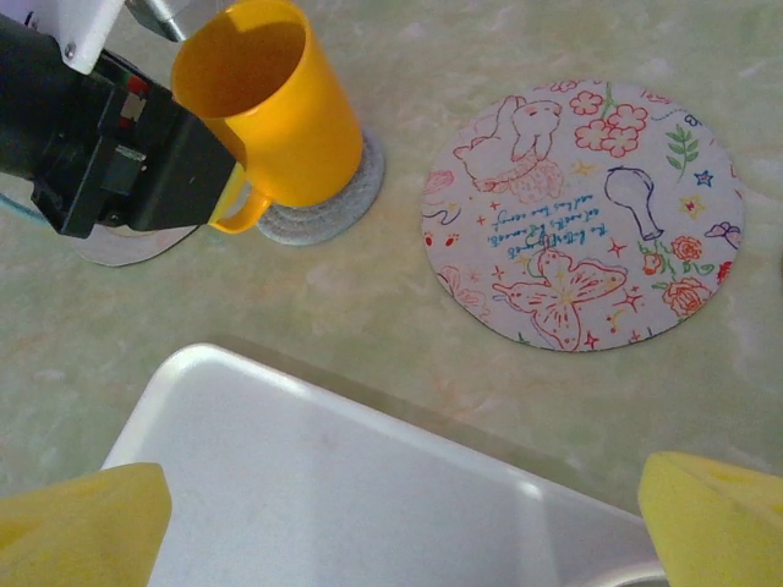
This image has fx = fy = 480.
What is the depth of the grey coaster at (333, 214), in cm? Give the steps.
True size ~ 9.2 cm
Opposite edges: (279, 241), (385, 158)
Size in the image = sqrt((385 - 279)**2 + (241 - 158)**2) = 135 px
Distance from the camera = focal length * true size / size in the image = 480 * 9.2 / 135 = 32.7 cm
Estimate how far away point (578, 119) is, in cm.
29.5
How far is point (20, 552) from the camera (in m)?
0.06
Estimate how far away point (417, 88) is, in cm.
35.0
